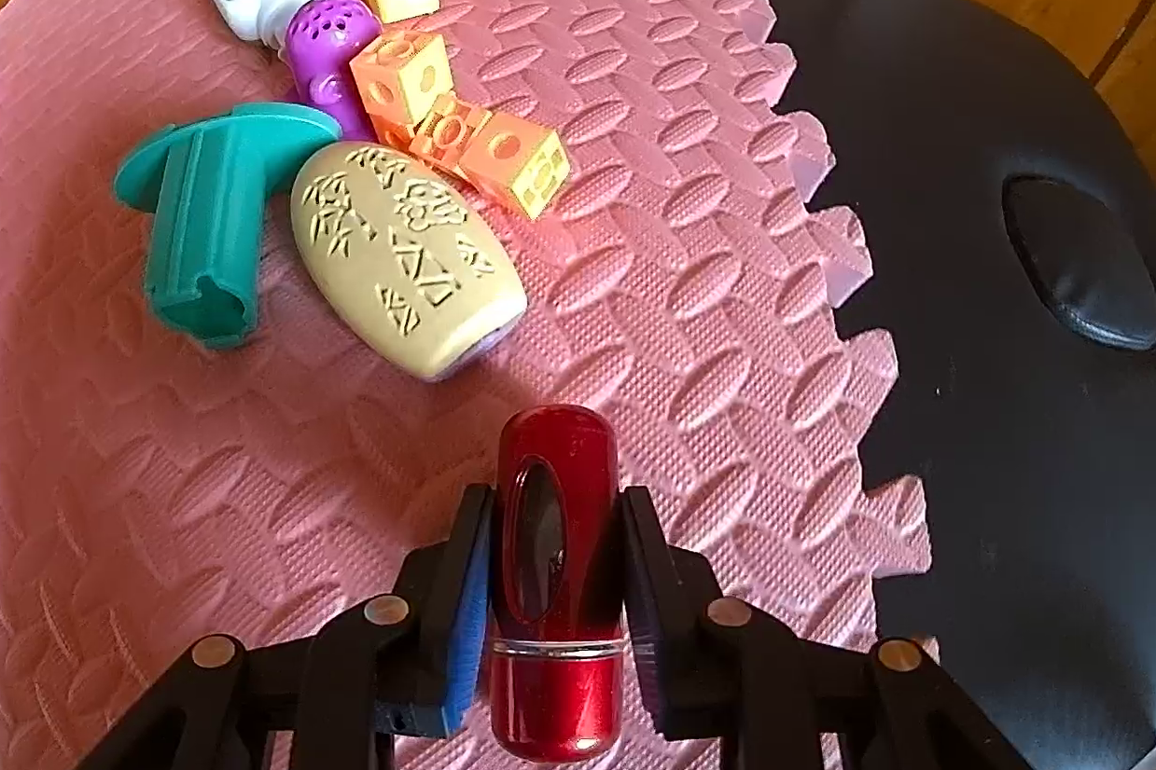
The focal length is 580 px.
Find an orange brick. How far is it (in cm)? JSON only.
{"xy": [513, 159], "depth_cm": 14.1}
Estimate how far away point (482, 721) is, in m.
0.109
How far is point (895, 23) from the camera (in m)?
0.267
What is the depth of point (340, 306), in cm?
12.9
